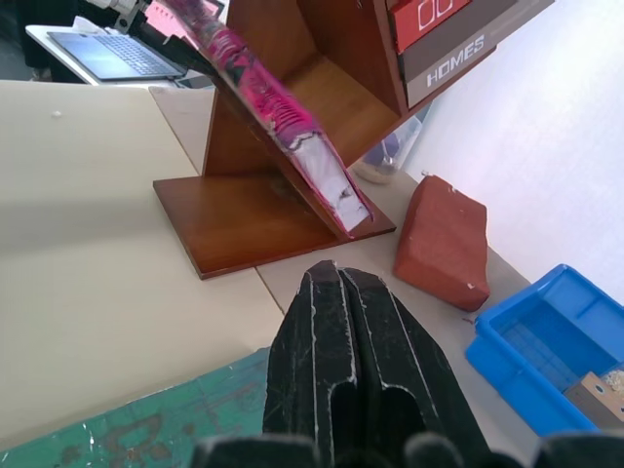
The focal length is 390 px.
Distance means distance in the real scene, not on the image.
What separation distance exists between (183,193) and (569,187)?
2.538 ft

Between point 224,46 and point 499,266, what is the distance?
534 mm

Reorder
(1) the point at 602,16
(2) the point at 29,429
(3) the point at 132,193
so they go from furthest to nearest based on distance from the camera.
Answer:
(1) the point at 602,16 > (3) the point at 132,193 > (2) the point at 29,429

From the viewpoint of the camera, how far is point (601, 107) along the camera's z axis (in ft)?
2.417

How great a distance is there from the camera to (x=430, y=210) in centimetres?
58.3

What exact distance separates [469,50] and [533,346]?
38.6 centimetres

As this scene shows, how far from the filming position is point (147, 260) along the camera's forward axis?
15.84 inches

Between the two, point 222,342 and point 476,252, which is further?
point 476,252

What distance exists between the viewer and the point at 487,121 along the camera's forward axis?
84.4 centimetres

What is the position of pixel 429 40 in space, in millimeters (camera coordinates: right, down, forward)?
(104, -164, 324)

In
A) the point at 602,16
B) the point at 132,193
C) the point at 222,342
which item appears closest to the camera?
the point at 222,342

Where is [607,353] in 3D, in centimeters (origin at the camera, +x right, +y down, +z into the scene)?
(39.2, 15.6, 49.3)

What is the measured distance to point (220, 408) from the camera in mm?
291

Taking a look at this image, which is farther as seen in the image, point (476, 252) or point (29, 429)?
point (476, 252)

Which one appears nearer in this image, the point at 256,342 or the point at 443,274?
the point at 256,342

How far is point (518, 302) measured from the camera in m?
0.456

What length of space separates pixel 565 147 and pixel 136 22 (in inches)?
32.12

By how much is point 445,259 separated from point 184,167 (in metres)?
0.375

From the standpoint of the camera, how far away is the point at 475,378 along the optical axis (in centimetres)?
42.0

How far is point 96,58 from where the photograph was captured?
1.006 m

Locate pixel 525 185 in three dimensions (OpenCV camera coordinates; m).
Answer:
(0.486, -0.107, 0.847)

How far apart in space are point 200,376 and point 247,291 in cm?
12.3

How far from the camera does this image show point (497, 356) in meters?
0.413
